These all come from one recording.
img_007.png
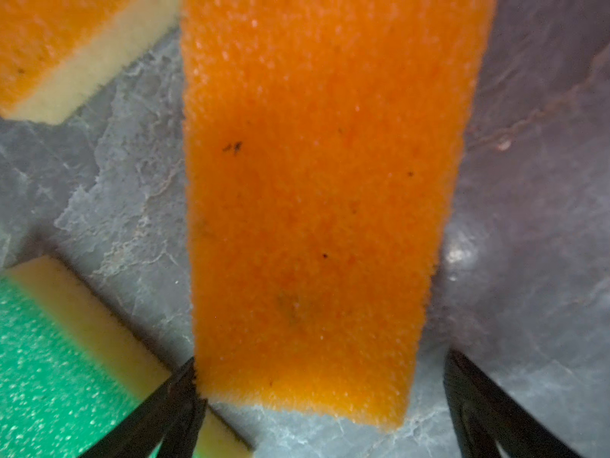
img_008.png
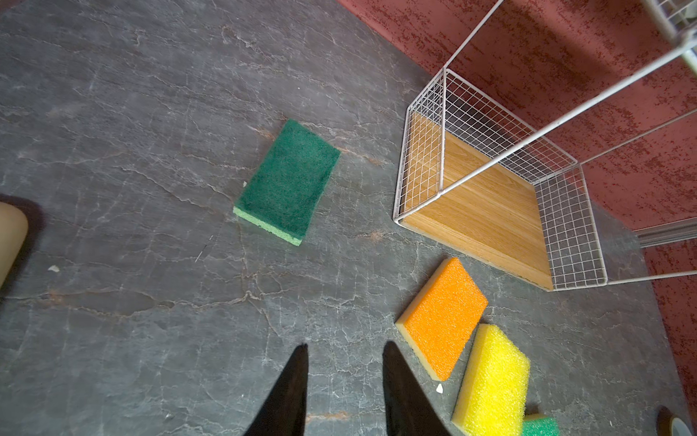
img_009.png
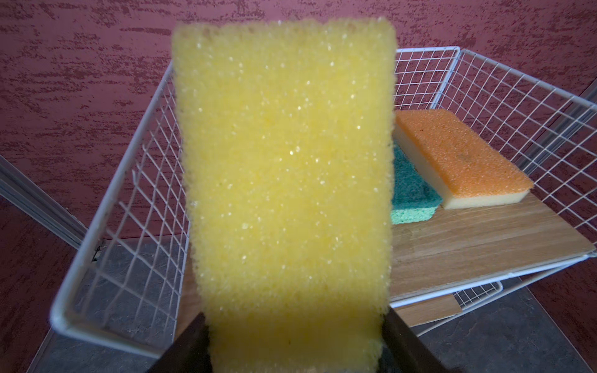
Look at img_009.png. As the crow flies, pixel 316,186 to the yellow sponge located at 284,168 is 11 millimeters.
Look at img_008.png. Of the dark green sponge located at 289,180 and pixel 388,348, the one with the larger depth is the dark green sponge located at 289,180.
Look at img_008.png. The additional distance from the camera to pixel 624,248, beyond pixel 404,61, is 136 millimeters.
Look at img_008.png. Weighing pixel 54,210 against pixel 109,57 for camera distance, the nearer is pixel 54,210.
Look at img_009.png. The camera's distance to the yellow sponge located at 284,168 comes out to 60 millimeters.
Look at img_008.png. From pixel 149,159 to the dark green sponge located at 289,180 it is 124 millimeters.
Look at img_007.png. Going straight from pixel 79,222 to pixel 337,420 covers 123 millimeters.
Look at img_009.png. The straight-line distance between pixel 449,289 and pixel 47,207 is 750 millimeters.
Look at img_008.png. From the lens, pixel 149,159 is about 221 millimeters away.
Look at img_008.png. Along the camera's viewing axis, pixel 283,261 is 241 millimeters out.
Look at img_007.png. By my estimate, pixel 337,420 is 107 millimeters from the camera.
